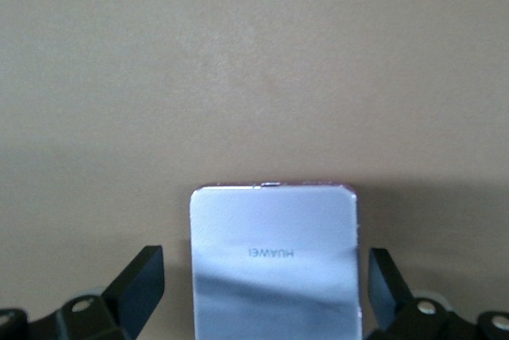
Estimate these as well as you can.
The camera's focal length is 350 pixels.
<question>Robot, is the pale lilac-white phone at column 272, row 264 under 1 inch from your finger tips? Yes or no?</question>
<answer>yes</answer>
